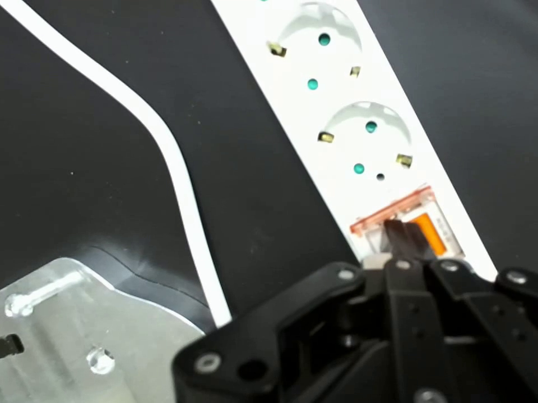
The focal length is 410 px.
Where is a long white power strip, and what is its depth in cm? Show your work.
Location: (308, 45)
Edges: (305, 166), (411, 107)
Apparent size = sqrt((411 - 305)^2 + (166 - 107)^2) = 121 px
Actual size: about 5.8 cm
Distance = focal length * actual size / apparent size = 410 * 5.8 / 121 = 19.7 cm
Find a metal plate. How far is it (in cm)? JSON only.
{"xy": [87, 321], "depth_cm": 21.7}
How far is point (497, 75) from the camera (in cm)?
19.0
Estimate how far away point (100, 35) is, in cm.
20.7
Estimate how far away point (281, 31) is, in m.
0.19
